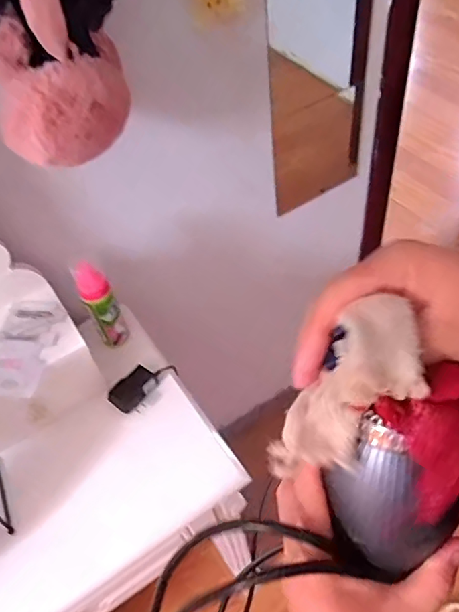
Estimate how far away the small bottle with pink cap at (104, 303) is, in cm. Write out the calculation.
Opposite edges: (82, 261), (119, 345)
Actual size ≈ 13.3 cm
Size in pixels = sqrt((119 - 82)^2 + (345 - 261)^2) = 92 px
Focal length ≈ 520 px
Distance = focal length * actual size / size in pixels = 520 * 13.3 / 92 = 75.2 cm
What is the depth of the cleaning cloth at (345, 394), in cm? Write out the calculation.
Opposite edges: (387, 293), (284, 478)
Actual size ≈ 10.8 cm
Size in pixels = sqrt((387 - 284)^2 + (478 - 293)^2) = 212 px
Distance = focal length * actual size / size in pixels = 520 * 10.8 / 212 = 26.5 cm
